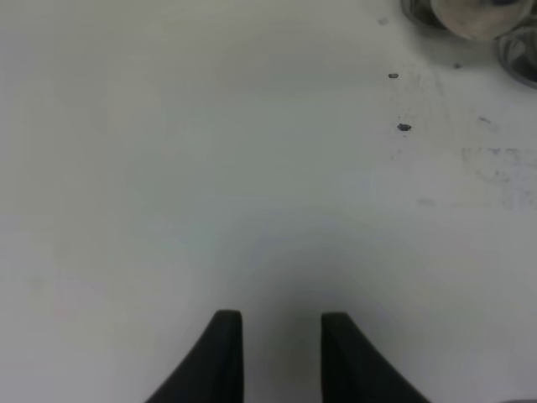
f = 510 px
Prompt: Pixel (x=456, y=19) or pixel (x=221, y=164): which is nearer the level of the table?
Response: pixel (x=221, y=164)

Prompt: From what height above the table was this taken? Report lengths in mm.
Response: 337 millimetres

